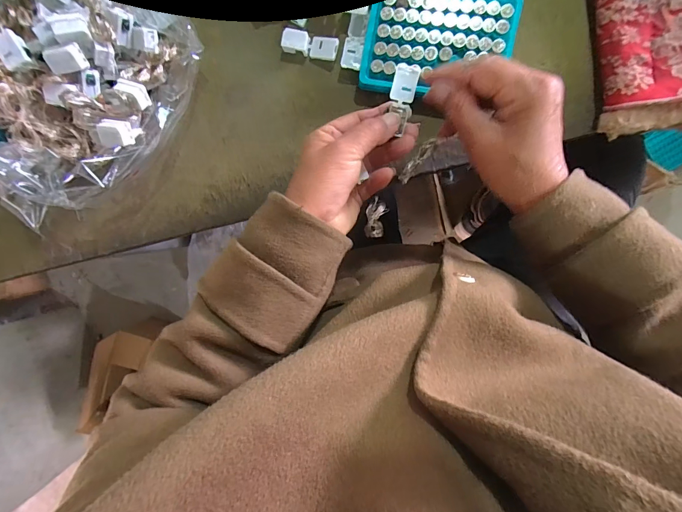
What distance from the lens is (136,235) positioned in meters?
0.359

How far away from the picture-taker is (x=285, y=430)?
0.512 feet

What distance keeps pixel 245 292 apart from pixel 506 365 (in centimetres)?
18.3

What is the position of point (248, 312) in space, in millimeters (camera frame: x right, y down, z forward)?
(-68, 42, 245)

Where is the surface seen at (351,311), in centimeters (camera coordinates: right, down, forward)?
(0.8, 4.2, 25.4)

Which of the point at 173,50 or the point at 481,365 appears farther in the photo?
the point at 173,50

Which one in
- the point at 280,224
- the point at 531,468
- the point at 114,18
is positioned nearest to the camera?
the point at 531,468

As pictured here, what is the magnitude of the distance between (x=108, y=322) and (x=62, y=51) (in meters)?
1.086

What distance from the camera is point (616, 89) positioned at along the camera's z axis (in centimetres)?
29.5

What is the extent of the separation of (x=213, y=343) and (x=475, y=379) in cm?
18.2

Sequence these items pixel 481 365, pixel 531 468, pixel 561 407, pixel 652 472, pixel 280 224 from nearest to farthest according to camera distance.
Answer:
pixel 531 468 → pixel 652 472 → pixel 561 407 → pixel 481 365 → pixel 280 224

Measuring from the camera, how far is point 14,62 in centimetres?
26.3

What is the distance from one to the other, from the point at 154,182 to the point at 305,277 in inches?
8.53

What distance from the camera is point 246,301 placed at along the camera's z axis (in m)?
0.246

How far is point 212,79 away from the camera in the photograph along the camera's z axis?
337mm

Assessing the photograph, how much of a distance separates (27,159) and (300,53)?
0.261 meters

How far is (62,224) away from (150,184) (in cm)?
10.8

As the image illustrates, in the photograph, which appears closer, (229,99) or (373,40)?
(373,40)

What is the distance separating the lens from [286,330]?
0.258 m

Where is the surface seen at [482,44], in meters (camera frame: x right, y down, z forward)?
(0.126, -0.188, 0.298)

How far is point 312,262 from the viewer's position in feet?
0.827

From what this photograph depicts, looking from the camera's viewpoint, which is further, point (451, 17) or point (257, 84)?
point (257, 84)

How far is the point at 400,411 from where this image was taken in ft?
0.599
